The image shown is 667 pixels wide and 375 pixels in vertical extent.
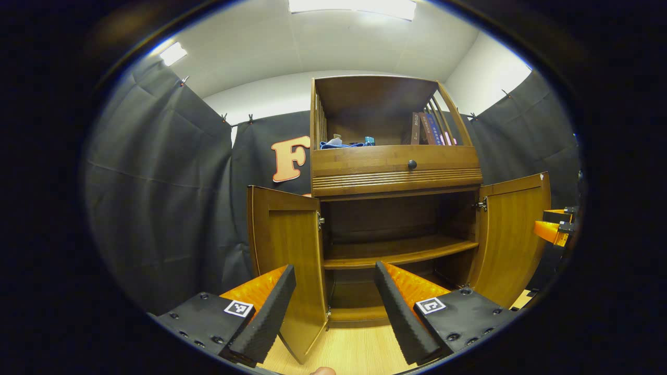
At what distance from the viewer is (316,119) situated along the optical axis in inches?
20.87

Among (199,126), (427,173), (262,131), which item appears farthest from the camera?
(262,131)

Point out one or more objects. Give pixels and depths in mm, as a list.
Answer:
- shoe cabinet (395, 172): 412 mm

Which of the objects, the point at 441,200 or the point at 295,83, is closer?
the point at 441,200

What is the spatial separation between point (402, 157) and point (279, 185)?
29.01 inches

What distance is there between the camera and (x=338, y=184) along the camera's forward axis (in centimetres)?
42.9

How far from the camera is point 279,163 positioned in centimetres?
97.5

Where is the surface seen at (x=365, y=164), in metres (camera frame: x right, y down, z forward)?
(0.089, -0.076, 0.427)

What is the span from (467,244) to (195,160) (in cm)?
127.9

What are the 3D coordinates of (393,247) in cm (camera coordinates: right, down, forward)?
(23.3, 24.1, 56.1)

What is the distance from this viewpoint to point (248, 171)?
0.976 meters

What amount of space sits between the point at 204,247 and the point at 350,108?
1.120 meters

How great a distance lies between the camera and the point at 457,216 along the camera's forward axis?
1.720 feet

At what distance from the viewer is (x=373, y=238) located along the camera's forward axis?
0.719 metres

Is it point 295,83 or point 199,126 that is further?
point 295,83

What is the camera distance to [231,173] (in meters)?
0.963

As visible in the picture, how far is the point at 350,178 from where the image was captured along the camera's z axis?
16.79 inches

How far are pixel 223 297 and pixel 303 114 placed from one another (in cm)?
119.4
